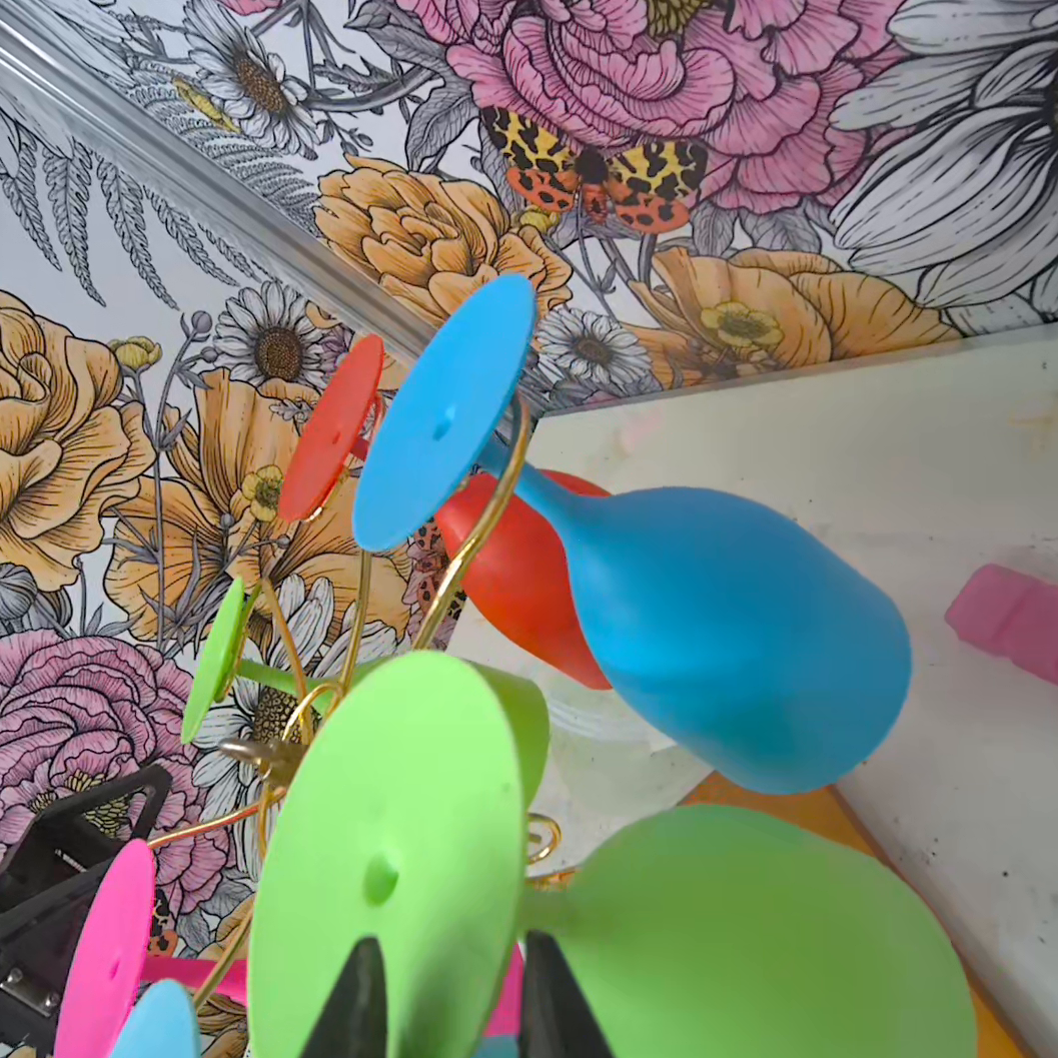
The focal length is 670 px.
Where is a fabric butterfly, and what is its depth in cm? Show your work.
Location: (641, 183)
Opposite edges: (507, 159), (695, 193)
Apparent span = √((695 - 507)² + (193 - 159)²) = 191 px
Actual span ≈ 13.8 cm
Distance = focal length · actual span / apparent span = 670 · 13.8 / 191 = 48.4 cm
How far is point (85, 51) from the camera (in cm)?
59.9
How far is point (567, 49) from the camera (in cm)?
39.5
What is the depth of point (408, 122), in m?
0.509
